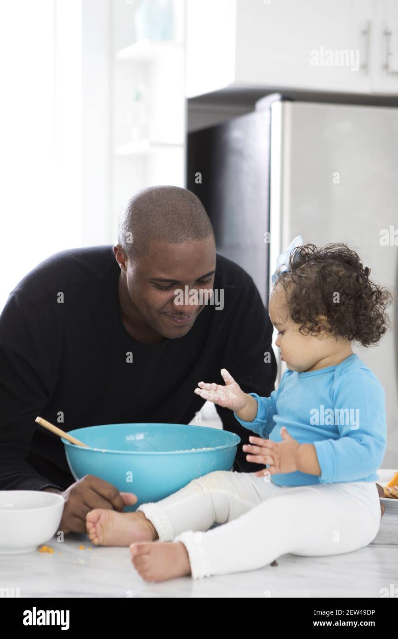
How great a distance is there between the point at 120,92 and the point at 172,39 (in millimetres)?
278

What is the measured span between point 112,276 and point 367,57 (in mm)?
1554

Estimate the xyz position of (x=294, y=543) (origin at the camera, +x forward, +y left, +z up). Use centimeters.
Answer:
(95, -12, -28)

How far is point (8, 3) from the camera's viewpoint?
275 cm

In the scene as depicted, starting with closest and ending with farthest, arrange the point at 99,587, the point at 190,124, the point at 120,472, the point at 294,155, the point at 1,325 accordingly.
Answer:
the point at 99,587
the point at 120,472
the point at 1,325
the point at 294,155
the point at 190,124

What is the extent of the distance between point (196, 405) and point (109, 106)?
5.36 ft

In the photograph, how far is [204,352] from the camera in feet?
4.88

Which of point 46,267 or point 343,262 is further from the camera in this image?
point 46,267

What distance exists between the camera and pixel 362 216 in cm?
256

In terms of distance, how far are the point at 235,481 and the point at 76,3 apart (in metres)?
2.19

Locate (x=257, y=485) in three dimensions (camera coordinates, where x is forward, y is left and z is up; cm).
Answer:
(110, -8, -24)

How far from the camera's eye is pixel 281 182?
97.5 inches

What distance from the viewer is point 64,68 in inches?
111

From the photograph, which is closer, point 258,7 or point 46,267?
point 46,267

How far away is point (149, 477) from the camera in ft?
3.43

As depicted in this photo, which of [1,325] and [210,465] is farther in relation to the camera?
[1,325]

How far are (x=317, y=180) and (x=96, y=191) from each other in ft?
2.74

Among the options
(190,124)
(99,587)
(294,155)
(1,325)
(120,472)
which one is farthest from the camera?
(190,124)

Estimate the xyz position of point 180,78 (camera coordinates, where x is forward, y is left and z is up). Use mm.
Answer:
(2697, 66, 850)

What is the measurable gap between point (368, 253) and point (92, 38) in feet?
4.11

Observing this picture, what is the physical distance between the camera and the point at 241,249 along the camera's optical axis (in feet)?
8.80

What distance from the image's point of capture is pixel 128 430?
127 cm
